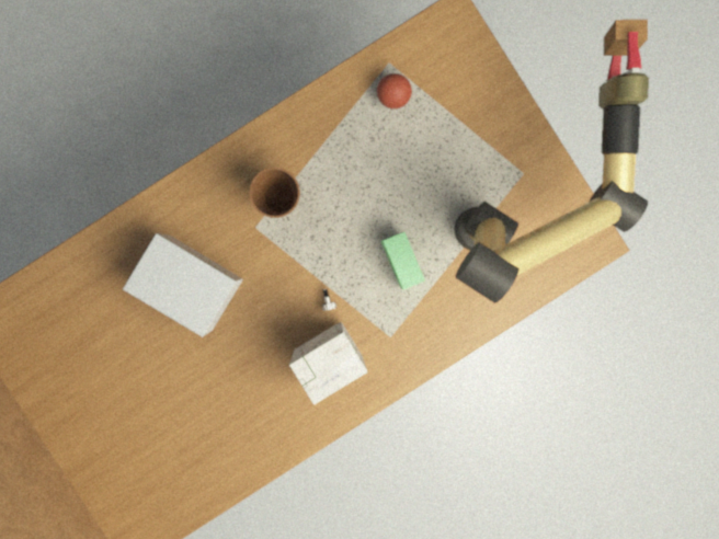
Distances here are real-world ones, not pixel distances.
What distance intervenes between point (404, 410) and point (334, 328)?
861mm

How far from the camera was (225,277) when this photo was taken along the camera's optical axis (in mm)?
1106

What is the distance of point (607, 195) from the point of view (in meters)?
1.019

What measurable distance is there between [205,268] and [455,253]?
1.344 ft

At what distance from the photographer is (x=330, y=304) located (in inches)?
46.83

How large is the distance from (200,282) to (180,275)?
0.103 feet

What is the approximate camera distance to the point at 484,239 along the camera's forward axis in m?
0.997

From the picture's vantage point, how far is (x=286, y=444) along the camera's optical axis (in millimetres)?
1215

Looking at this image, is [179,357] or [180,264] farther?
[179,357]

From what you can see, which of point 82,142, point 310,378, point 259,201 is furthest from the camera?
point 82,142

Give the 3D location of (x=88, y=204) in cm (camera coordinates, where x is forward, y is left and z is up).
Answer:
(191.8, 71.9, 17.3)

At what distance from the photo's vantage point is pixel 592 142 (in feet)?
6.469

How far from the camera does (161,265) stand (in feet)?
3.614

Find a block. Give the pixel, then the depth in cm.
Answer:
(620,35), 99.2 cm

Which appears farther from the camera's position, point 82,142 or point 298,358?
point 82,142

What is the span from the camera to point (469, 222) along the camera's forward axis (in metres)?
1.106

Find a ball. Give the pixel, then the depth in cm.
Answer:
[394,91], 115.2 cm

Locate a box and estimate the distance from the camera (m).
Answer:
[328, 363], 1.050 m

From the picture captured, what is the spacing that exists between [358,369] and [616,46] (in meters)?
0.575

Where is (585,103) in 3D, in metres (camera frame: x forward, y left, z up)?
(1.968, -0.603, 0.443)
